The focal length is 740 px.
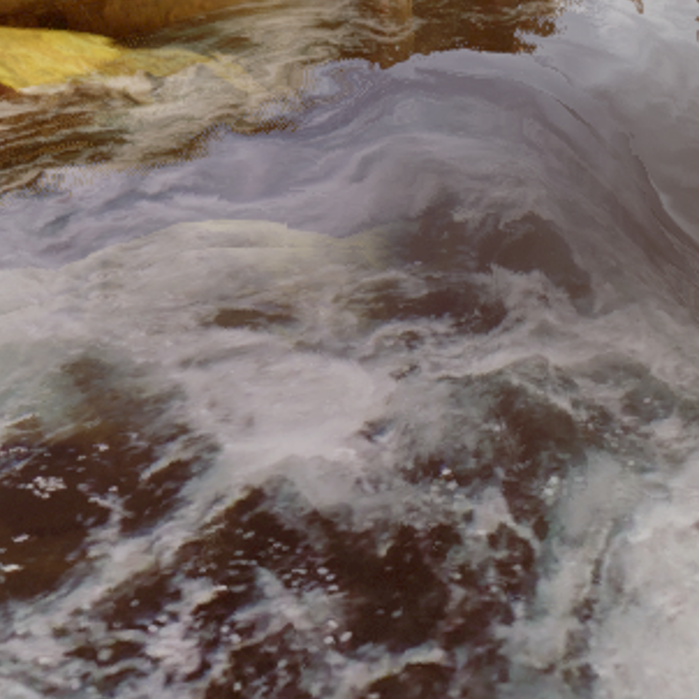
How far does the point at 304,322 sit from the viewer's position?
11.4ft

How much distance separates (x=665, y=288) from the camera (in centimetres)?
445

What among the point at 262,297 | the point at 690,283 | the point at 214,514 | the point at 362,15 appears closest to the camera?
the point at 214,514

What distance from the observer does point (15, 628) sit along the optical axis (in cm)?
236

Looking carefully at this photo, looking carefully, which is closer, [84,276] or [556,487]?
[556,487]

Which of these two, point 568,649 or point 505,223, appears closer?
point 568,649

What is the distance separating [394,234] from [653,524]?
3.17m

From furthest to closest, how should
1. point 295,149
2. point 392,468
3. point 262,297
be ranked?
point 295,149 > point 262,297 > point 392,468

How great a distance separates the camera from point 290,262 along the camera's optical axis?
3.82 metres

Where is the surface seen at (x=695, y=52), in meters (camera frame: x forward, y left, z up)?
(8.87, -4.38, 3.77)

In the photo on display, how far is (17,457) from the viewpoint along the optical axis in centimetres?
289

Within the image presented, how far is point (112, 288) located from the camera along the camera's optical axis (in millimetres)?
3699

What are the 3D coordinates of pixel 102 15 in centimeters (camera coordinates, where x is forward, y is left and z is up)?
(623, 179, 253)

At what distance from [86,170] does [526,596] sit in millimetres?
4668

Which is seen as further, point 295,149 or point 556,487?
point 295,149

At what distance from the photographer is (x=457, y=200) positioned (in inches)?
224

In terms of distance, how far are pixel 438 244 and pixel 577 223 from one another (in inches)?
41.9

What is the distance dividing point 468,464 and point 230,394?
3.39 ft

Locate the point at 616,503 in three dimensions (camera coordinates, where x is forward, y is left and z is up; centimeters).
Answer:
(278, -107, -61)

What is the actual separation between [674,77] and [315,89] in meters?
4.03

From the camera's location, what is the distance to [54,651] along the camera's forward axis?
2.30 m

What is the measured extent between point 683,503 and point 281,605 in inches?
61.3

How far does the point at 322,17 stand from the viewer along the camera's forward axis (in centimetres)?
744
